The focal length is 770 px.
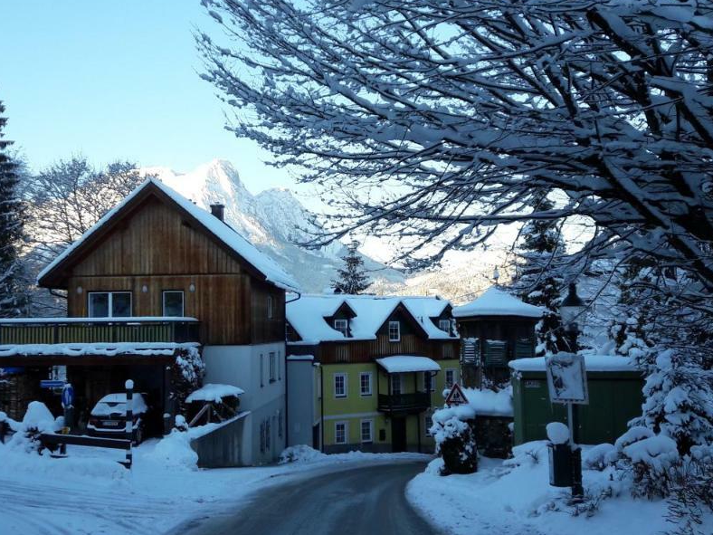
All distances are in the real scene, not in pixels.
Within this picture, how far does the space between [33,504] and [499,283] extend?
9.30 metres

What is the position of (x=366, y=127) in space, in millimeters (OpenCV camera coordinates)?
(74, -1188, 6665)

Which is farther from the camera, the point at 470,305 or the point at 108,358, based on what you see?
the point at 470,305

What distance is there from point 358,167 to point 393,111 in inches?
23.9

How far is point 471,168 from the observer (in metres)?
6.53

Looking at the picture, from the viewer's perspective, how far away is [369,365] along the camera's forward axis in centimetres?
4898

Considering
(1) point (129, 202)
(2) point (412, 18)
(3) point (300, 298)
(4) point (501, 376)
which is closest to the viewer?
(2) point (412, 18)

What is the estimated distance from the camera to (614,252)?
7815 millimetres

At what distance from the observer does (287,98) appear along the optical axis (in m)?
6.98

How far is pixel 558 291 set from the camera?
9274 mm

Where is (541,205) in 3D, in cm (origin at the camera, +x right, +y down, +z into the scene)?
(180, -60, 778)

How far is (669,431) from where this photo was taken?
490 inches

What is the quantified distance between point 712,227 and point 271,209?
5.25 m

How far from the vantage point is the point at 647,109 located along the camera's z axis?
20.6ft

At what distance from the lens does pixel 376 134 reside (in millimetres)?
6602

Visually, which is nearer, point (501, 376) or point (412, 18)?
point (412, 18)

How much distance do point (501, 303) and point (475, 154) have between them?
34.8 meters

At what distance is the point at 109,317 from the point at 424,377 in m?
27.3

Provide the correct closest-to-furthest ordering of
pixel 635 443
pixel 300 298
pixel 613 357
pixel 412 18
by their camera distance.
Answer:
pixel 412 18, pixel 635 443, pixel 613 357, pixel 300 298

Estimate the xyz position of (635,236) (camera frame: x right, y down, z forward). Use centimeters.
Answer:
(252, -27, 727)

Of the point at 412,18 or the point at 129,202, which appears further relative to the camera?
the point at 129,202

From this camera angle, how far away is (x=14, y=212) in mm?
41720

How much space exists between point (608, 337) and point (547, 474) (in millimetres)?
7047
